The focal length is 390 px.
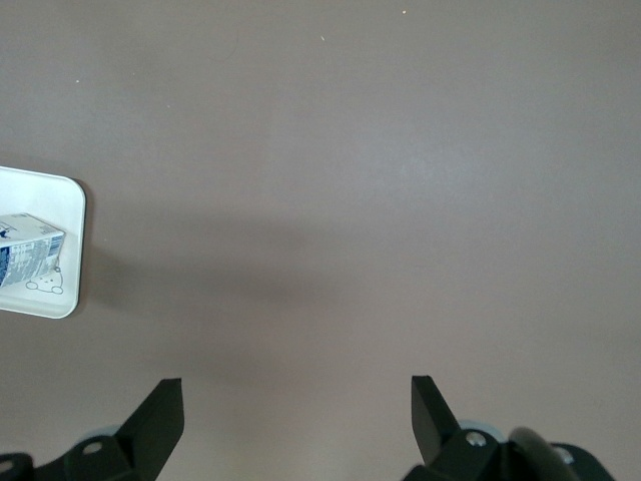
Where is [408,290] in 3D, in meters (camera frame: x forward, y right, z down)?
(0.572, 0.125, 0.071)

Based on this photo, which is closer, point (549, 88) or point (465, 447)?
point (465, 447)

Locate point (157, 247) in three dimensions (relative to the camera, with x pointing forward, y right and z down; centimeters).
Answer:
(58.5, -25.0, 0.7)

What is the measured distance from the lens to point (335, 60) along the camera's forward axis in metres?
0.54

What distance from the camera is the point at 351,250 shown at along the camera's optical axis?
569mm

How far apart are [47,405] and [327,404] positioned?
0.46 m

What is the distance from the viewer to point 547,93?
525 millimetres

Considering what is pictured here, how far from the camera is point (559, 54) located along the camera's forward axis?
0.52 metres

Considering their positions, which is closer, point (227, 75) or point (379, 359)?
point (227, 75)

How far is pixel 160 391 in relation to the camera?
13.5cm

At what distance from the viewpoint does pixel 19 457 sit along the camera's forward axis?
0.325ft

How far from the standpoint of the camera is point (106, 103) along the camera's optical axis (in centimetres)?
56.2

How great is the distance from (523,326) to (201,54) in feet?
2.00

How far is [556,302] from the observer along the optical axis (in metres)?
0.56

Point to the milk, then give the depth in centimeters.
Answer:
(25,256), 52.2 centimeters

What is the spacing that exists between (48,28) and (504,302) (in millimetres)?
770

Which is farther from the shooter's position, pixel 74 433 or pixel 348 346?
pixel 74 433

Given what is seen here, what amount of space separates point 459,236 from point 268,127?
315 mm
